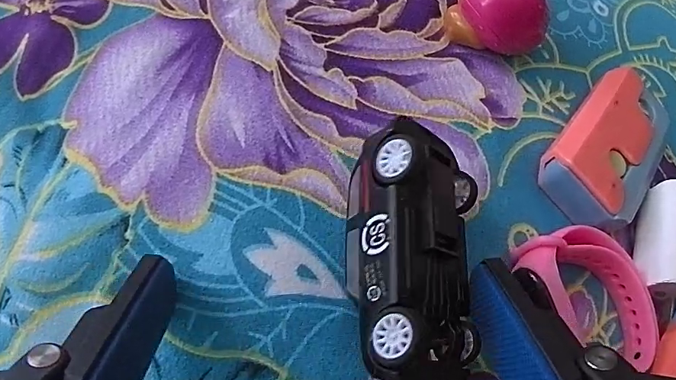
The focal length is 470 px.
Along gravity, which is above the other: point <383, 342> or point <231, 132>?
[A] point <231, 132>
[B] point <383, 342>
[B]

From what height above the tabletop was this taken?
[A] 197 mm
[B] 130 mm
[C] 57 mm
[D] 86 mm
[B]

